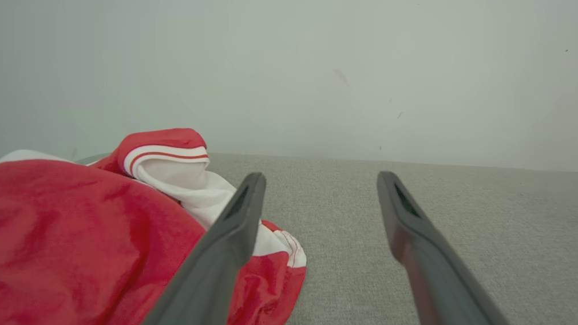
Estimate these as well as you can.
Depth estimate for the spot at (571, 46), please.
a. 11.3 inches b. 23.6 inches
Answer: b.
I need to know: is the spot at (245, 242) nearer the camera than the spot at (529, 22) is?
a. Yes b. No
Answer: a.
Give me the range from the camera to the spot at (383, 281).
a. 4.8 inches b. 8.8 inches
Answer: b.
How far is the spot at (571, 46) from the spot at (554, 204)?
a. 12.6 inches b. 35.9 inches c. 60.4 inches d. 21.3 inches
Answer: d.
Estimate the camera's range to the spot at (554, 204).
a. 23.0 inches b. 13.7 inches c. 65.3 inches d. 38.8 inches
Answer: b.
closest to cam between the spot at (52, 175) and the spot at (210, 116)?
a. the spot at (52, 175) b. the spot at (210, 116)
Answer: a.
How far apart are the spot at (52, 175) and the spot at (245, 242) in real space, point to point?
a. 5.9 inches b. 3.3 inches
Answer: a.
